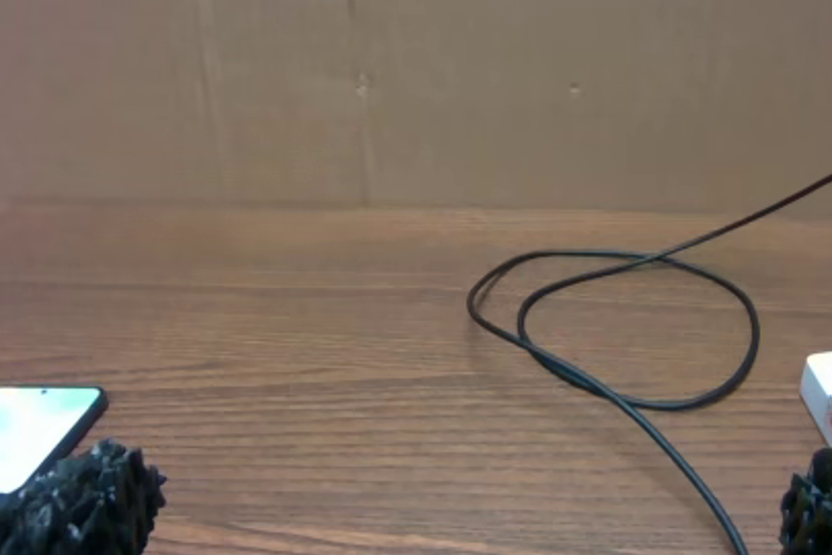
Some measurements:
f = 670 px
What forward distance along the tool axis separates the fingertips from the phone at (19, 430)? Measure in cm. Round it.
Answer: Still 21 centimetres.
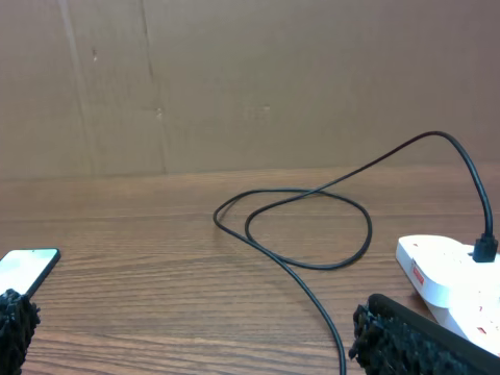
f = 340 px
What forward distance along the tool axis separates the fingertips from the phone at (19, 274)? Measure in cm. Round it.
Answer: Still 25 centimetres.
